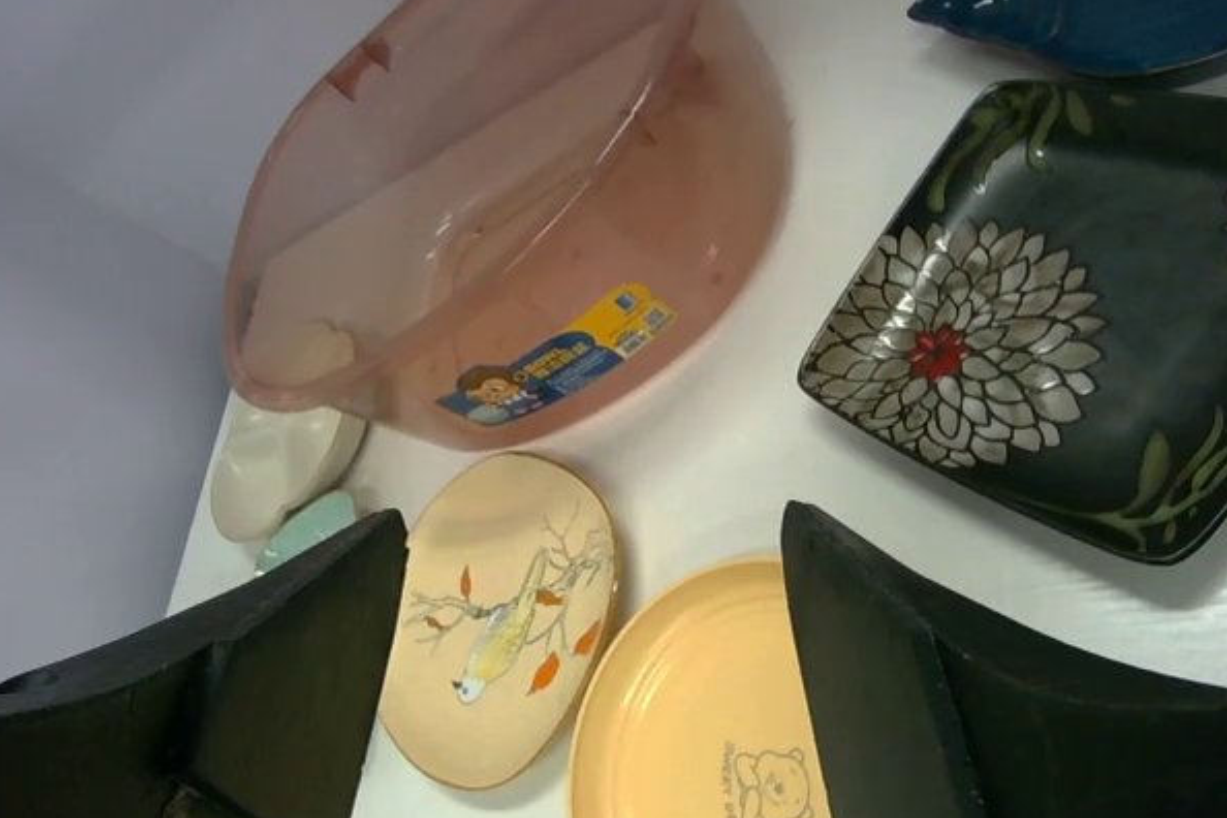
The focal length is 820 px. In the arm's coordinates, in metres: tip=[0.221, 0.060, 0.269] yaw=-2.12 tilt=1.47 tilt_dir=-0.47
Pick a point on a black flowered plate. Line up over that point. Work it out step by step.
Black flowered plate: at (1056, 329)
Spot straight below the gripper: (995, 732)
Gap right in the picture ≈ 0.066 m
Gap up in the picture ≈ 0.158 m
Picture right, in the arm's axes = (cos(yaw), sin(yaw)) = (cos(-2.12), sin(-2.12)) = (-0.522, -0.853)
Picture up, in the arm's axes = (-sin(yaw), cos(yaw)) = (0.853, -0.522)
Move = gap right × picture right + gap up × picture up = 0.066 × (-0.522, -0.853) + 0.158 × (0.853, -0.522) = (0.100, -0.139) m
New position = tip + move = (0.221, 0.060) + (0.100, -0.139) = (0.321, -0.079) m
Length of the move = √(0.100² + (-0.139)²) = 0.171 m
Already lined up (within 0.02 m)? 0.171 ≥ 0.02, so no
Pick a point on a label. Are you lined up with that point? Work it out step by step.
Label: at (496, 393)
Spot straight below the gripper: (995, 732)
Gap right in the picture ≈ -0.207 m
Gap up in the picture ≈ 0.200 m
Picture right, in the arm's axes = (cos(yaw), sin(yaw)) = (cos(-2.12), sin(-2.12)) = (-0.522, -0.853)
Picture up, in the arm's axes = (-sin(yaw), cos(yaw)) = (0.853, -0.522)
Move = gap right × picture right + gap up × picture up = -0.207 × (-0.522, -0.853) + 0.200 × (0.853, -0.522) = (0.279, 0.072) m
New position = tip + move = (0.221, 0.060) + (0.279, 0.072) = (0.500, 0.132) m
Length of the move = √(0.279² + 0.072²) = 0.288 m
Lined up (within 0.02 m)? 0.288 ≥ 0.02, so no
